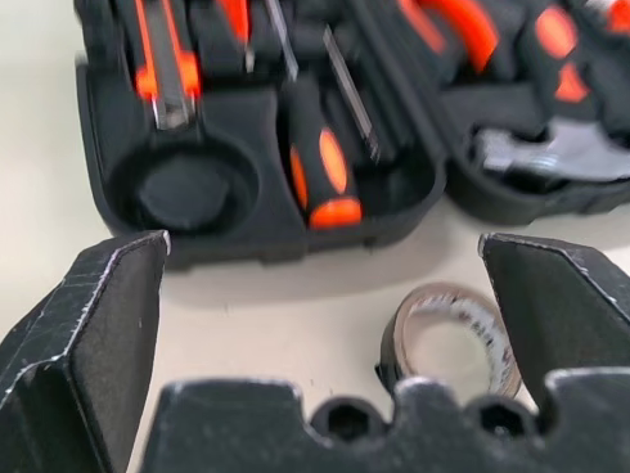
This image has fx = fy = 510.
Let me know the depth of the roll at pixel (453, 343).
A) 6.6 centimeters B) 11.5 centimeters C) 20.0 centimeters
C
What's the depth to point (436, 113)?
A) 23.5 centimeters B) 39.8 centimeters
A
For this image, is the camera closer to point (88, 287) or not, when compared with point (251, 104)?
A) No B) Yes
B
I want to know how far point (208, 300) is from the camera.
A) 19.5 centimeters B) 7.2 centimeters C) 11.8 centimeters D) 32.2 centimeters
A
distance point (208, 300) and the roll at pixel (453, 343)
A) 5.5 centimeters B) 9.6 centimeters C) 16.8 centimeters D) 29.6 centimeters
B
